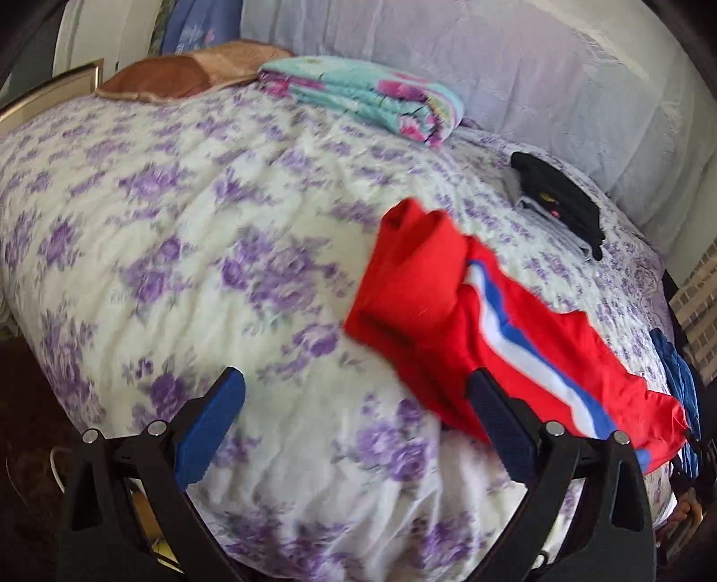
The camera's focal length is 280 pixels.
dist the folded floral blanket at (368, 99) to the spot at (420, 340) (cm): 51
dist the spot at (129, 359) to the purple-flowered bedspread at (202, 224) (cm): 10
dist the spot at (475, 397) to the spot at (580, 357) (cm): 18
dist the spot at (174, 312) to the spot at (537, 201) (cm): 57
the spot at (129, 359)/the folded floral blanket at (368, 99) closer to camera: spot at (129, 359)
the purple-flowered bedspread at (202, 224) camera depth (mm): 153
